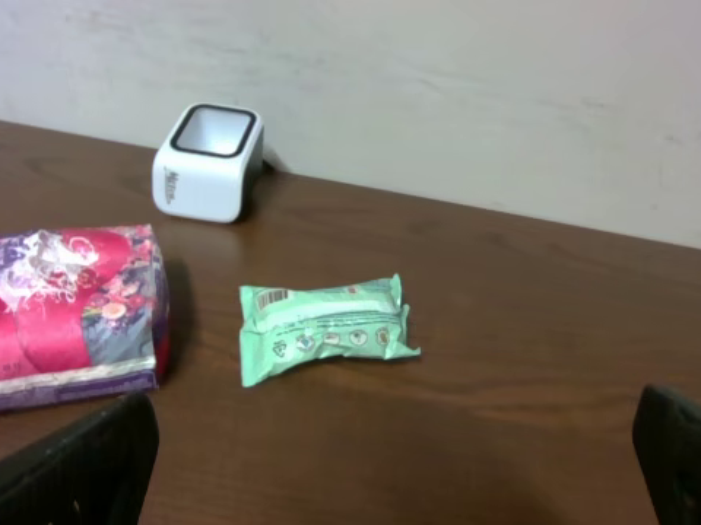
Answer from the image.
The off-center distance of the mint-green packet at (307, 325) from the gripper centerline is six centimetres left.
The axial distance from the jaws to the mint-green packet at (307, 325) is twenty centimetres.
